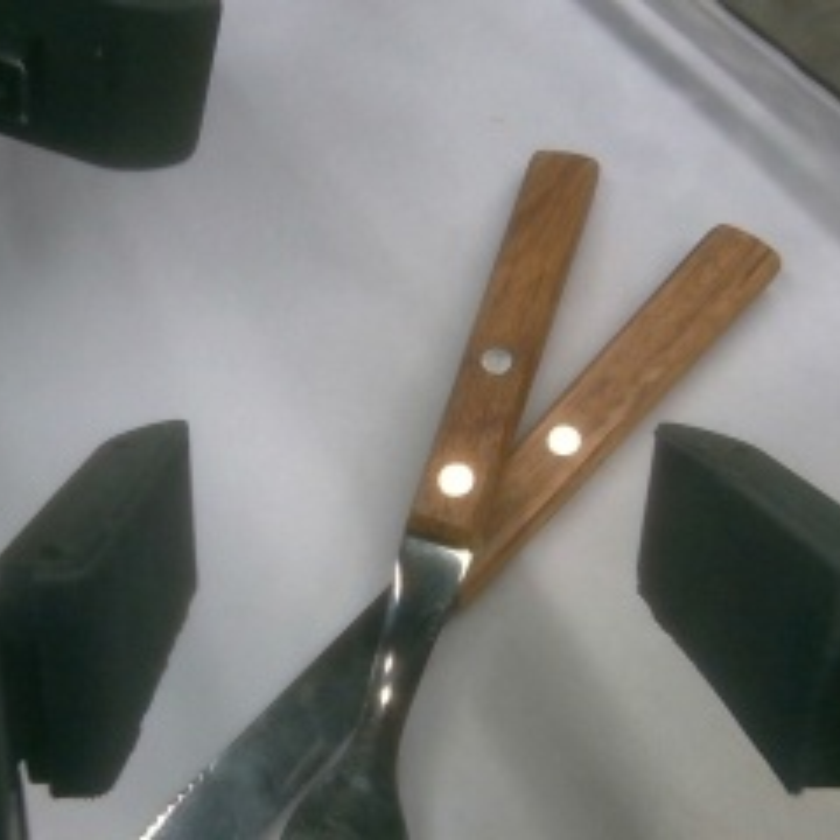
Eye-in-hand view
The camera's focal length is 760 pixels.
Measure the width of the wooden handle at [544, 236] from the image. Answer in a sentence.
The width of the wooden handle at [544, 236] is 0.014 metres.
